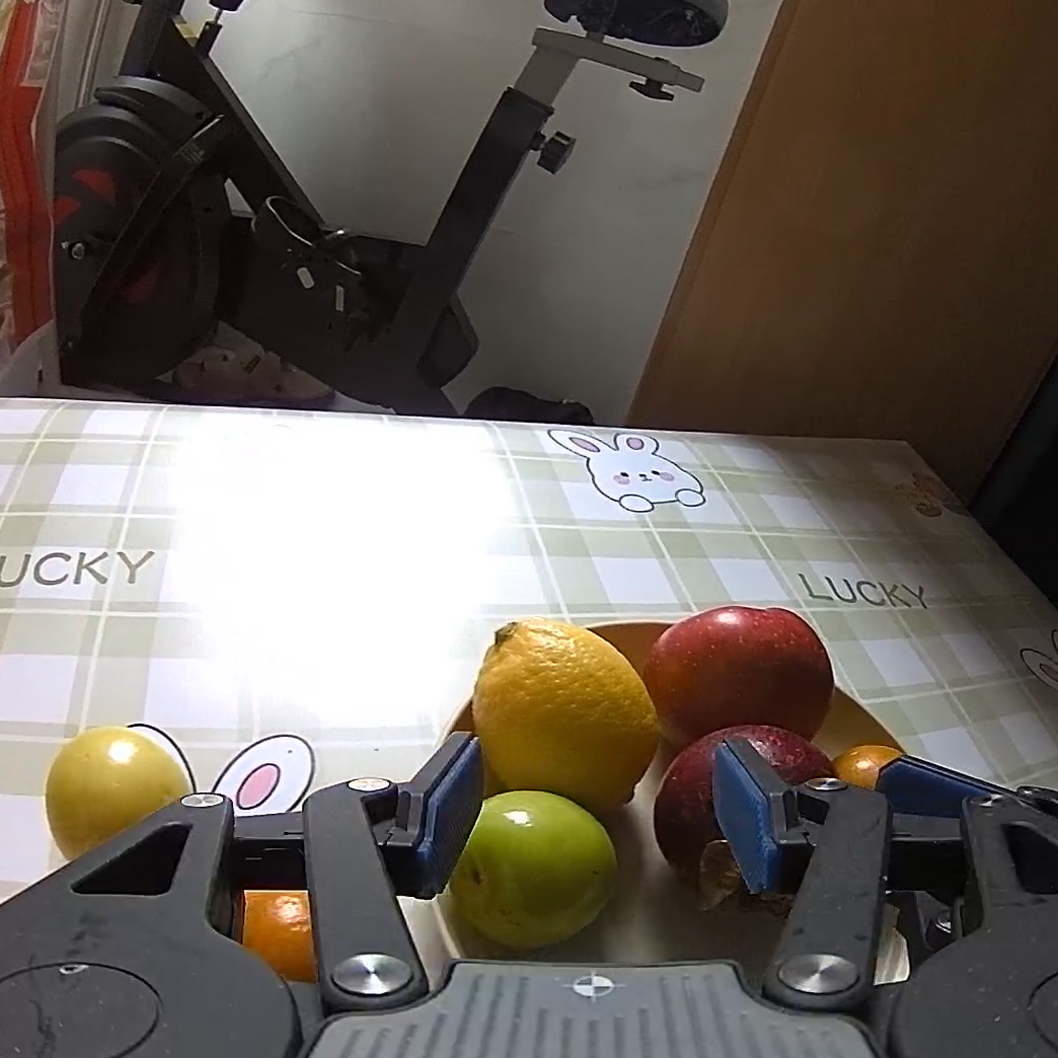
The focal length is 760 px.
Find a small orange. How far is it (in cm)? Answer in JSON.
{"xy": [275, 914], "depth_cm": 15.8}
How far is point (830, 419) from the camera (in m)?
0.603
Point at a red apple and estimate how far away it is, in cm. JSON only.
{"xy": [725, 667], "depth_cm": 24.9}
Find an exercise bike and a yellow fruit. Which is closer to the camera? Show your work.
Exercise bike: pixel (156, 259), depth ≈ 91.2 cm
Yellow fruit: pixel (561, 708), depth ≈ 21.7 cm
Compare the depths: 21.7 < 91.2
Closer to the camera: yellow fruit
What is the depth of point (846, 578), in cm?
41.1
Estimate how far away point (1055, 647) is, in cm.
42.3
